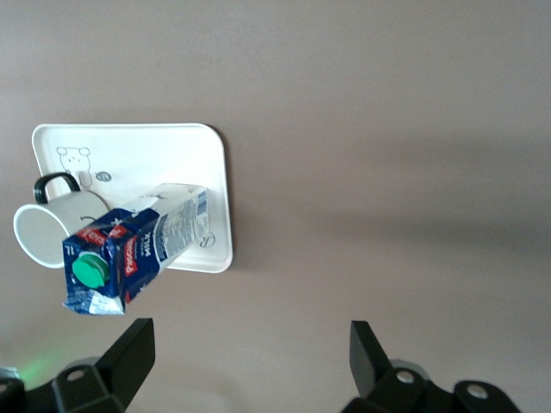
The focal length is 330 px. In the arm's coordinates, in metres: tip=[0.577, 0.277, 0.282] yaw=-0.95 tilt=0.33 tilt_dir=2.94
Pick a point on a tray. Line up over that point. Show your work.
Tray: at (171, 146)
Going straight down, the gripper lands at: (321, 182)
Gap right in the image ≈ -0.203 m
Gap up in the image ≈ 0.039 m
Image right, in the arm's axes = (cos(yaw), sin(yaw)) = (cos(-0.95), sin(-0.95)) = (0.582, -0.813)
Image up, in the arm's axes = (-sin(yaw), cos(yaw)) = (0.813, 0.582)
Move = gap right * image right + gap up * image up = -0.203 * (0.582, -0.813) + 0.039 * (0.813, 0.582) = (-0.086, 0.188) m
Goal = tip + move = (0.577, 0.277) + (-0.086, 0.188) = (0.491, 0.465) m
Distance to move = sqrt((-0.086)^2 + 0.188^2) = 0.207 m
Already lined up (within 0.02 m)? 0.207 >= 0.02, so no
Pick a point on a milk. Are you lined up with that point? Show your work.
Milk: at (130, 253)
Going straight down, the gripper lands at: (321, 182)
Gap right in the image ≈ -0.166 m
Gap up in the image ≈ -0.038 m
Image right, in the arm's axes = (cos(yaw), sin(yaw)) = (cos(-0.95), sin(-0.95)) = (0.582, -0.813)
Image up, in the arm's axes = (-sin(yaw), cos(yaw)) = (0.813, 0.582)
Move = gap right * image right + gap up * image up = -0.166 * (0.582, -0.813) + (-0.038) * (0.813, 0.582) = (-0.128, 0.113) m
Goal = tip + move = (0.577, 0.277) + (-0.128, 0.113) = (0.449, 0.390) m
Distance to move = sqrt((-0.128)^2 + 0.113^2) = 0.171 m
Lined up (within 0.02 m)? 0.171 >= 0.02, so no
